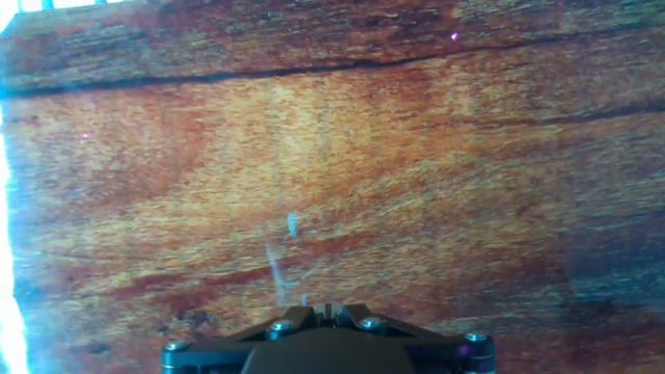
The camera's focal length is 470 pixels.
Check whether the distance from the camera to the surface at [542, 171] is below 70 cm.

Yes

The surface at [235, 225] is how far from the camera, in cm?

36.8 cm

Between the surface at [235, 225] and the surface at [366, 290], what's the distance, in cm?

11.6 cm

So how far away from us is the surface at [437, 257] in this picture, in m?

0.371 m

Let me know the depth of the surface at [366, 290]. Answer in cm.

37.5 cm

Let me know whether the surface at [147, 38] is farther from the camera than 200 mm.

Yes

